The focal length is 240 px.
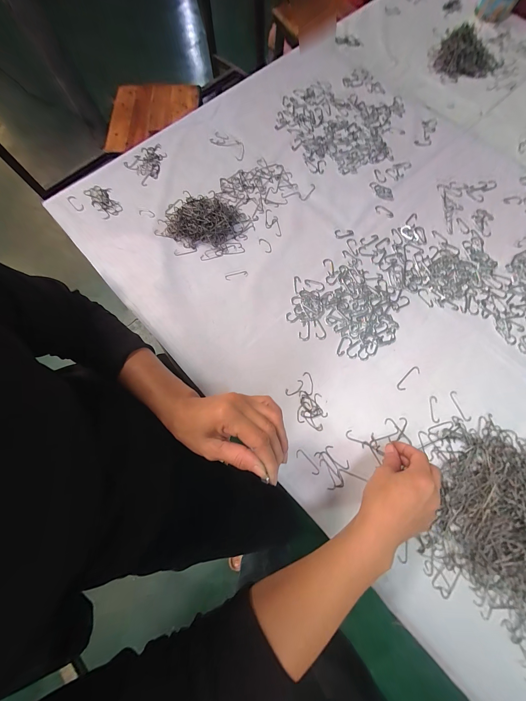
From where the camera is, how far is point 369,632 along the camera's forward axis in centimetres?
93.2

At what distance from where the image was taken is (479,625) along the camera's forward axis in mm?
301

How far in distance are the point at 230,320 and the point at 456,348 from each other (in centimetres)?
37.0

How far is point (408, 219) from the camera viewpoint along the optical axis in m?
0.466

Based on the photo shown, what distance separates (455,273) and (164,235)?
1.728 ft

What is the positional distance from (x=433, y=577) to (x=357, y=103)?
0.882 meters

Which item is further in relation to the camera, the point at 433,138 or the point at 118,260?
the point at 433,138

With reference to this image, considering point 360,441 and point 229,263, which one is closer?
point 360,441

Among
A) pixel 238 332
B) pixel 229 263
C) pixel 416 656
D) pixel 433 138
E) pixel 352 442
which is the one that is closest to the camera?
pixel 352 442

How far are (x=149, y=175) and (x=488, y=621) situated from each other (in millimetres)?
875

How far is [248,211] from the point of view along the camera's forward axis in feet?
1.546

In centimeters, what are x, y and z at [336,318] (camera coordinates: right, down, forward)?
(12.4, -5.4, 41.2)

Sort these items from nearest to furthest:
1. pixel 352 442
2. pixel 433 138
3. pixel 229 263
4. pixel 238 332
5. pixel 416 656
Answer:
pixel 352 442 → pixel 238 332 → pixel 229 263 → pixel 433 138 → pixel 416 656

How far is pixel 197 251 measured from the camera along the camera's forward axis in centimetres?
44.9

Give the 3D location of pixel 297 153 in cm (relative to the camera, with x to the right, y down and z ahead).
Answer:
(7.3, -41.6, 51.6)

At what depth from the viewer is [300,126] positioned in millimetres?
532

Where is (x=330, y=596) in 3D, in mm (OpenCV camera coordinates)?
(61, 220, 219)

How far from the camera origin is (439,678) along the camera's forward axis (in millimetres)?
814

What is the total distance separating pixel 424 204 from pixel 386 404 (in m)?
0.400

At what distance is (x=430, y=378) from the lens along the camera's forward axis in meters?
0.384

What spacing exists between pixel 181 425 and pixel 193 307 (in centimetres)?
22.3

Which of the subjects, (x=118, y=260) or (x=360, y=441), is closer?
(x=360, y=441)

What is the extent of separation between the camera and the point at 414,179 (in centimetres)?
49.2
